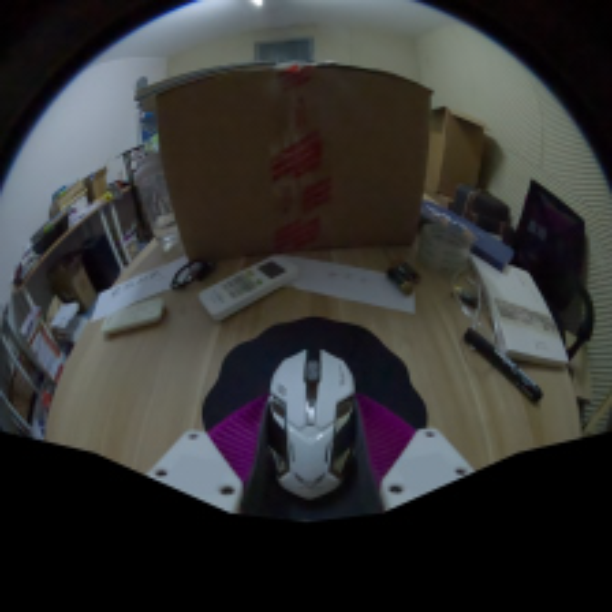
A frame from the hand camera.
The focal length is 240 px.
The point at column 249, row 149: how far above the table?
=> 7.1 inches
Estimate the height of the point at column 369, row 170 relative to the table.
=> 5.5 inches
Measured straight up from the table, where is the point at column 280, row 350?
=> 0.0 inches
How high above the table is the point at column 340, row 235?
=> 1.1 inches
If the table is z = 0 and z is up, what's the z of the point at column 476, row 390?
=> 0.0 inches
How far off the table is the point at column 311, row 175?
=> 5.2 inches
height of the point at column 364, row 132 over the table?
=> 7.9 inches
